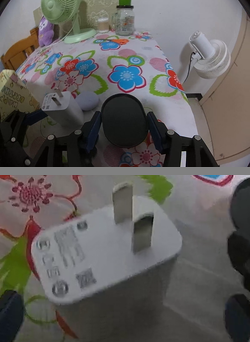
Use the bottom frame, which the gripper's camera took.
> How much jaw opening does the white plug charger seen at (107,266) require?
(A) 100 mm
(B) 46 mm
(B)
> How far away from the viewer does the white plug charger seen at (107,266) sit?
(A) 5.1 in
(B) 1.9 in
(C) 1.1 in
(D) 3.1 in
(D)
